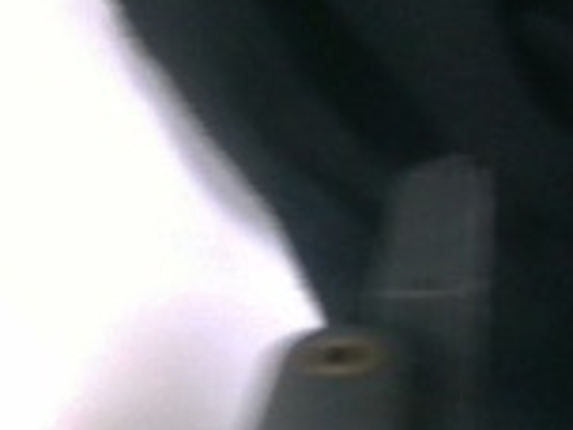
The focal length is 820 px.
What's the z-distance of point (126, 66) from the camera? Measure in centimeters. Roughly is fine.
16 centimetres from the camera.

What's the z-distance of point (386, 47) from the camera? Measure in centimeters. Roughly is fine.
12 centimetres from the camera.

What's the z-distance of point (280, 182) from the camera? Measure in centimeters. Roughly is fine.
12 centimetres from the camera.

